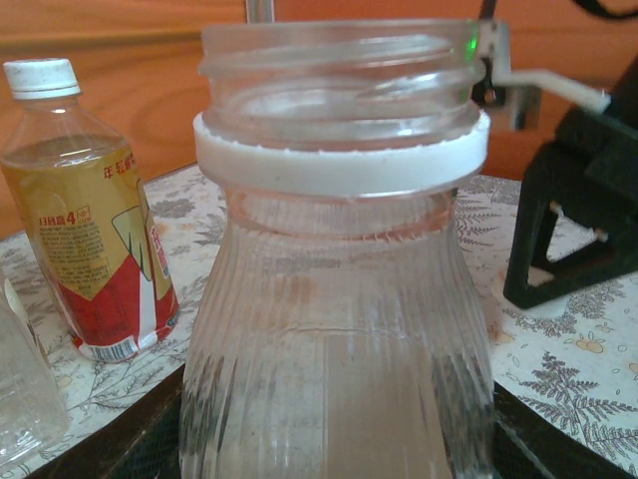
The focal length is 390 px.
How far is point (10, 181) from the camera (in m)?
0.204
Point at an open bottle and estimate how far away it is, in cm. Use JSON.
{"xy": [334, 319], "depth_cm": 6.5}
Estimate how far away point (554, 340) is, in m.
0.270
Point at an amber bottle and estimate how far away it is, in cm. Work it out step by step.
Position in the image: (85, 220)
Endpoints: (28, 60), (141, 349)
Size in pixels = √((141 − 28)² + (349 − 60)²) = 310 px
Real size ≈ 17.8 cm
Distance = focal length × real size ÷ size in pixels = 390 × 17.8 ÷ 310 = 22.4 cm
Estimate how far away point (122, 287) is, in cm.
23.8
